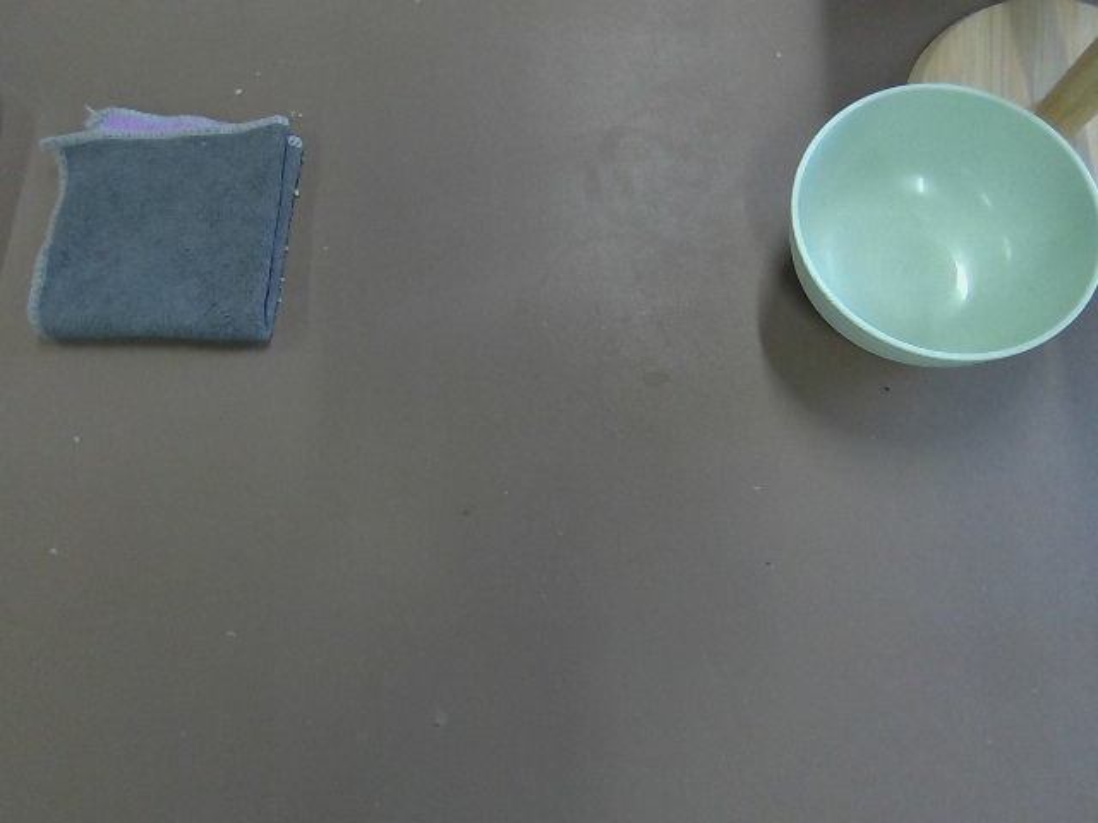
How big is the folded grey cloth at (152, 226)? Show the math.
Actual size ≈ 12.7 cm
Edge pixels: (50, 222), (288, 233)
Size in pixels = √((288 − 50)² + (233 − 222)²) = 238 px
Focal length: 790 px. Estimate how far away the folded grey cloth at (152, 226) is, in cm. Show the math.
Depth = focal length × actual size / size in pixels = 790 × 12.7 / 238 = 42.2 cm
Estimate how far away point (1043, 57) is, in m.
0.411
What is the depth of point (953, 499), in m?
0.367
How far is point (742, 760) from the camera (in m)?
0.343
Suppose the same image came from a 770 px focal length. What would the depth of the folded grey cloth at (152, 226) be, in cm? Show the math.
Depth = focal length × actual size / size in pixels = 770 × 12.7 / 238 = 41.1 cm
